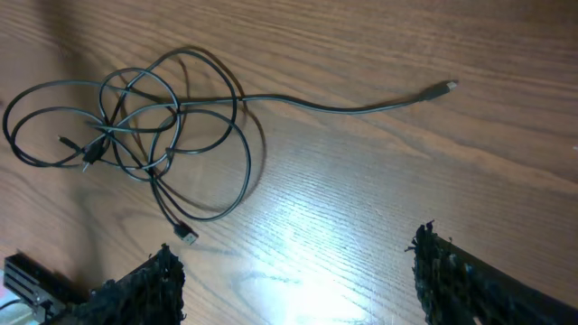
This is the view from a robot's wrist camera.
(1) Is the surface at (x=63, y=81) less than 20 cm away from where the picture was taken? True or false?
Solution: False.
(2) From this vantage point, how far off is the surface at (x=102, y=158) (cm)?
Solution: It's roughly 43.9 cm from the lens.
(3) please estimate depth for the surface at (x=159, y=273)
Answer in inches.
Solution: 3.3 in from the camera.
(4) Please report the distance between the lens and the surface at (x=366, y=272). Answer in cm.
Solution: The camera is 31.2 cm from the surface at (x=366, y=272).
